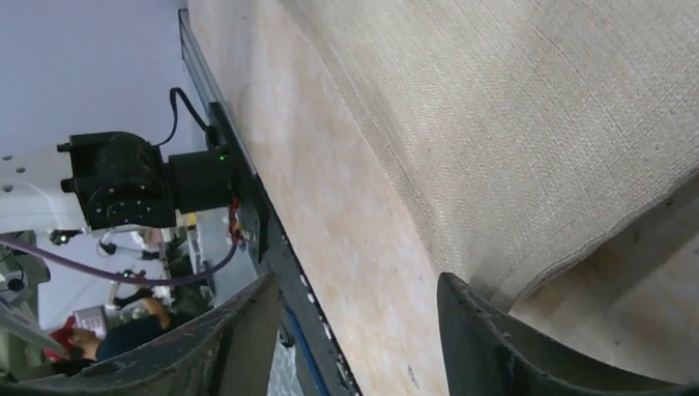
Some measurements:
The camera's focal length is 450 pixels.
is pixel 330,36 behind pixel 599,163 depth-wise Yes.
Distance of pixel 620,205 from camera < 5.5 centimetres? No.
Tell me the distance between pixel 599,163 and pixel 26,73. 73.0 centimetres.
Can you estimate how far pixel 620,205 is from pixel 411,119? 9.2 centimetres.
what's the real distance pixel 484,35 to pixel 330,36 11.4 centimetres.
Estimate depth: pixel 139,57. 67.2 centimetres.
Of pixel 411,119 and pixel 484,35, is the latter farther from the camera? No.
